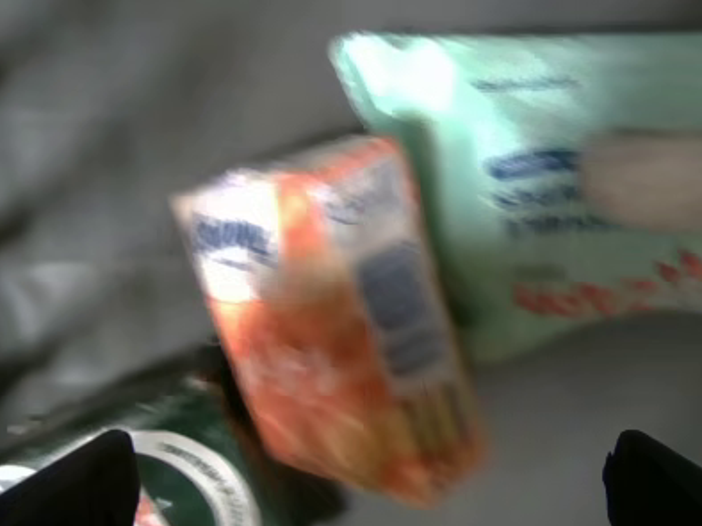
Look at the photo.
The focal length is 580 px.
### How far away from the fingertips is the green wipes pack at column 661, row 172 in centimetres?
About 8.9cm.

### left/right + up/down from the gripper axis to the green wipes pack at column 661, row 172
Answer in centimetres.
6.5cm to the right; 3.4cm up.

